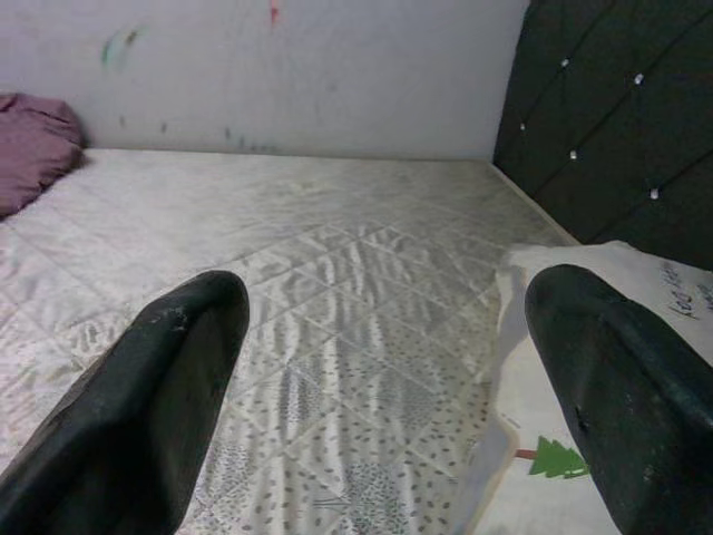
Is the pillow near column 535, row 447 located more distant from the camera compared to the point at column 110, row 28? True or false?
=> false
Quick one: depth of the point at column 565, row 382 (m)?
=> I'd say 0.088 metres.
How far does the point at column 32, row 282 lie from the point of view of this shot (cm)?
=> That's 73.2 centimetres.
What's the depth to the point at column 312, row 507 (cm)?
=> 44.8 centimetres, roughly.
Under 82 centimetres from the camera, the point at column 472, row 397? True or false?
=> true
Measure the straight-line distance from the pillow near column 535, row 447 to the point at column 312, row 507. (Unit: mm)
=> roughly 221 millimetres
